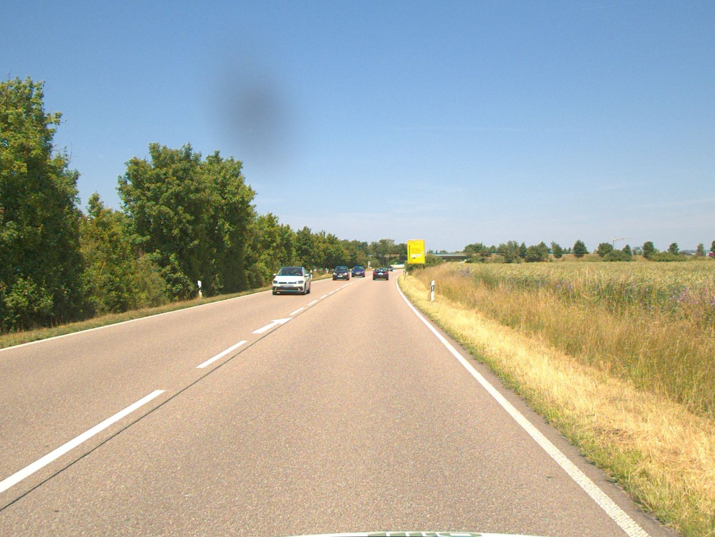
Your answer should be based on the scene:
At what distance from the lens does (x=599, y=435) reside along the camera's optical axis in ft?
21.0

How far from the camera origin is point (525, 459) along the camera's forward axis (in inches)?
233

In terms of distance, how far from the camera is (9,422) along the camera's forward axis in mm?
7119

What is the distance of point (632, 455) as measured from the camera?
566cm

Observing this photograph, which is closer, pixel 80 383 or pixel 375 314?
pixel 80 383

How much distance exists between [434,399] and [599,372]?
4.45 m

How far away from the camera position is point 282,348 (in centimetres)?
1351

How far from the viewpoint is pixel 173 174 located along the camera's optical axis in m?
32.7

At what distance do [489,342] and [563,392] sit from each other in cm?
579

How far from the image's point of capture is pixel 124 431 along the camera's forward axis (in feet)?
22.2

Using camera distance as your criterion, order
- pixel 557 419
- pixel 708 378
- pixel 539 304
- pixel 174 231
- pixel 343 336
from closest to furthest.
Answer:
pixel 557 419, pixel 708 378, pixel 343 336, pixel 539 304, pixel 174 231

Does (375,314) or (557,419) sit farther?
(375,314)

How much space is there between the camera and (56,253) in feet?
66.9

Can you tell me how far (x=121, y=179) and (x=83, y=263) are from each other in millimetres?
12738

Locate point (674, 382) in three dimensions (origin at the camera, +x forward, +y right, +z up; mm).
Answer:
(9689, 4323, -1484)

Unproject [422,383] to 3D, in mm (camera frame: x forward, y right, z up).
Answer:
(9677, 870, -1469)

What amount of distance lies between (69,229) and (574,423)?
56.0 feet

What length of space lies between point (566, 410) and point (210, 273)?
3144cm

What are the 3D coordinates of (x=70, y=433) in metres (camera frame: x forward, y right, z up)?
(6.64, -2.59, -1.42)

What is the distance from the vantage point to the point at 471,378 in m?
10.0

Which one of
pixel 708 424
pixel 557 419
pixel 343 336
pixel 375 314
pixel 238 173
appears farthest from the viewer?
pixel 238 173

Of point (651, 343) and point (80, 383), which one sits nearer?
point (80, 383)

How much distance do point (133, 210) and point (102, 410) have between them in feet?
96.0
